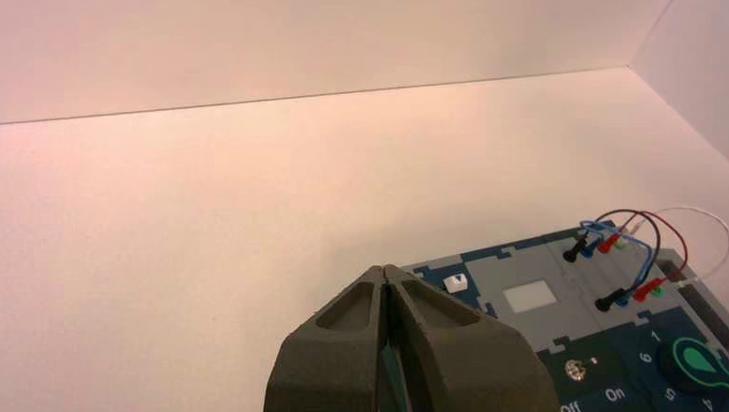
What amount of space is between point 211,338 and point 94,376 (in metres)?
0.11

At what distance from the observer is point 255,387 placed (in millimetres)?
388

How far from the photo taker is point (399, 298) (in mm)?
114

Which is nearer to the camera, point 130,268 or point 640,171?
point 130,268

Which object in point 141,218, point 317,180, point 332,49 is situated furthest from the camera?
point 332,49

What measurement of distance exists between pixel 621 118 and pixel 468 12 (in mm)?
346

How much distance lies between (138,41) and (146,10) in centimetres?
4.5

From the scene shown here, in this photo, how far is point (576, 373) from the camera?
0.35 metres

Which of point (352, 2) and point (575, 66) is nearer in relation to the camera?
point (352, 2)

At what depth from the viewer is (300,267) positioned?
474 mm

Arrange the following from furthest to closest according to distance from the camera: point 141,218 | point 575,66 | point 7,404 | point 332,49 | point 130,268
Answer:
point 575,66 > point 332,49 > point 141,218 > point 130,268 > point 7,404

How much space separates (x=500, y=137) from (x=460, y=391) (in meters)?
0.64

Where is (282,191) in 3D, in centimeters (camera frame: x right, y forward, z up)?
(-10.9, 53.9, 1.9)

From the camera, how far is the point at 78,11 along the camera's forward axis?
469 mm

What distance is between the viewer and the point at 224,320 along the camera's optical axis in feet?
1.39

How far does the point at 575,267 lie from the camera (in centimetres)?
42.1

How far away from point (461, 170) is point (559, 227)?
0.15 metres

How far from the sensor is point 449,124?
2.187 ft

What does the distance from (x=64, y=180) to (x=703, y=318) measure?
2.425ft

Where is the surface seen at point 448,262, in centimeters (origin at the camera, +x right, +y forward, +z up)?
(8.3, 40.5, -5.7)

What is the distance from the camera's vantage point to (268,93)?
0.64 meters

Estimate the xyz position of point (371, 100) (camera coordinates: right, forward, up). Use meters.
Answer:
(0.011, 0.679, 0.175)

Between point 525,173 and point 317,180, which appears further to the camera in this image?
point 525,173
